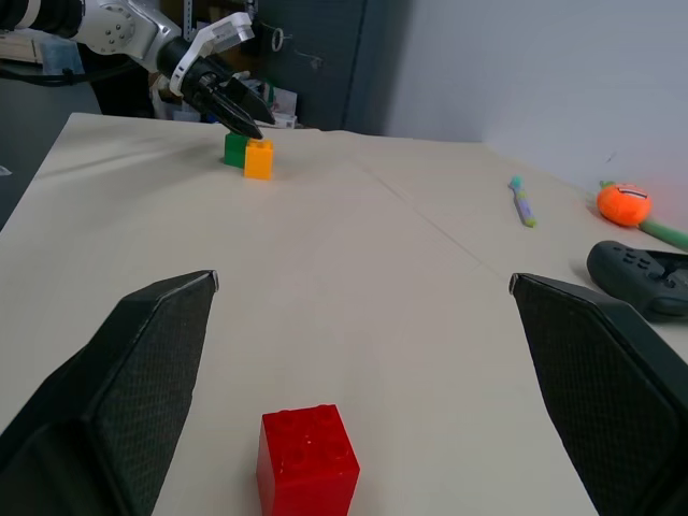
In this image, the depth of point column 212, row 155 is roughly 53.7 cm.
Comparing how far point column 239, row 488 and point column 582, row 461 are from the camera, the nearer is point column 582, row 461.
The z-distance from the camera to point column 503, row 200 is 59.6 cm.
